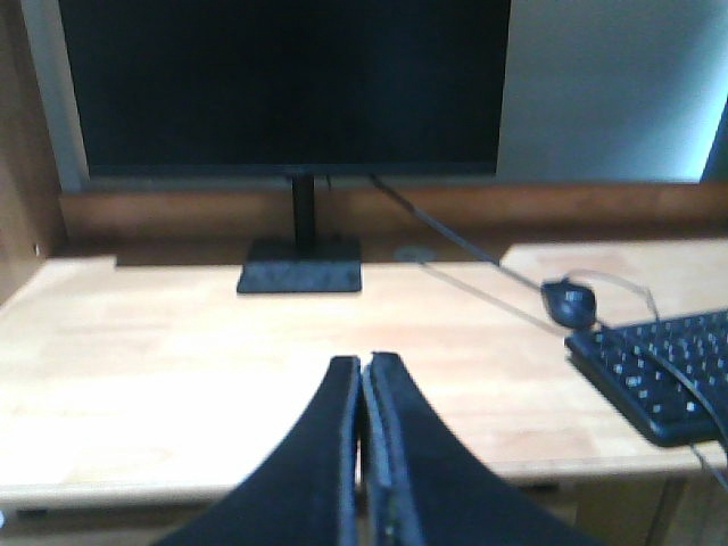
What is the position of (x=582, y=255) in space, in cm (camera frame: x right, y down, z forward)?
(33.8, 0.0, 87.9)

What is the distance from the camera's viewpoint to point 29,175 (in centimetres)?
79.8

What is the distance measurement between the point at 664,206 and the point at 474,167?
1.397ft

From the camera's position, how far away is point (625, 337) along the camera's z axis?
0.61 metres

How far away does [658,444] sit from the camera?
512 mm

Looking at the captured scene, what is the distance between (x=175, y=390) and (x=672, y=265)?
0.72 m

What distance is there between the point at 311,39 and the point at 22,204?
46.0 cm

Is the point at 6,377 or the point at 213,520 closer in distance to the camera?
the point at 213,520

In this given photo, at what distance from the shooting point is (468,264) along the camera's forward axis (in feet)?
2.78

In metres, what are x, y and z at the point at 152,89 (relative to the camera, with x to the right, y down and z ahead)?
(-0.258, -0.203, 0.691)

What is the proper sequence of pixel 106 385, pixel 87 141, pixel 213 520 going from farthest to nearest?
pixel 87 141 > pixel 106 385 > pixel 213 520

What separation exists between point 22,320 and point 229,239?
321 millimetres

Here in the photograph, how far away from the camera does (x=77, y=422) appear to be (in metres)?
0.54

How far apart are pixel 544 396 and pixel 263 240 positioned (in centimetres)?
51.1

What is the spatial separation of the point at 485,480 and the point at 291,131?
686 mm

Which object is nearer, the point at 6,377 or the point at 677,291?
the point at 6,377

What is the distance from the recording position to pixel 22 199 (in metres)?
0.78

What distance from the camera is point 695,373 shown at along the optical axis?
56.3 centimetres

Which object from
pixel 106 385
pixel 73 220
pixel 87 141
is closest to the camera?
pixel 106 385

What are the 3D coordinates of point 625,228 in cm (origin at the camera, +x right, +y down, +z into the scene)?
(44.5, -4.7, 97.0)

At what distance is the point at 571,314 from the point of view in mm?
685

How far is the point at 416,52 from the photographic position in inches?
27.11

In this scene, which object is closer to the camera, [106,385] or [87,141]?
[106,385]
